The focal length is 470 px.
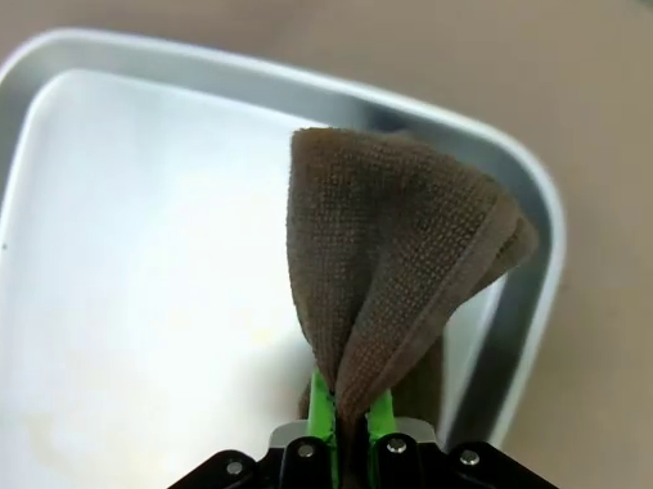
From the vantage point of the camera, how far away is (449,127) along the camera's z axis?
19.0 cm

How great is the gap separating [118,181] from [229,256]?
0.226 feet

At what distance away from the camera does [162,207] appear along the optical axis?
0.714 feet

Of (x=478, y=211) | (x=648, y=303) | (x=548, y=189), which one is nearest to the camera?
(x=478, y=211)

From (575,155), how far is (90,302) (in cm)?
25.6

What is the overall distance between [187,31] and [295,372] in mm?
178

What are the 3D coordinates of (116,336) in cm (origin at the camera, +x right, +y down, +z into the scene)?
(-10.7, 4.7, 22.1)

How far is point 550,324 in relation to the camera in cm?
21.2

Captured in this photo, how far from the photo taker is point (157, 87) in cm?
21.5

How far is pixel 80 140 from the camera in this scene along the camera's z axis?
21.9cm

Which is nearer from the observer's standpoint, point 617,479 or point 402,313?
point 402,313

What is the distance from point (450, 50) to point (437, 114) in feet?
0.158

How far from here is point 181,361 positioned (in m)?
0.220

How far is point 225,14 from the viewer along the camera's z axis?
21.5 centimetres

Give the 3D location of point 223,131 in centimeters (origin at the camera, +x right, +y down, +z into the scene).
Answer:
(-4.9, -5.4, 21.5)

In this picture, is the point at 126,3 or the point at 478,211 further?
the point at 126,3

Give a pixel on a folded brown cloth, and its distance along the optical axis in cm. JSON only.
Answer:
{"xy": [397, 248], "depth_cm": 11.3}

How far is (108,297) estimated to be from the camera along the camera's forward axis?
0.220m
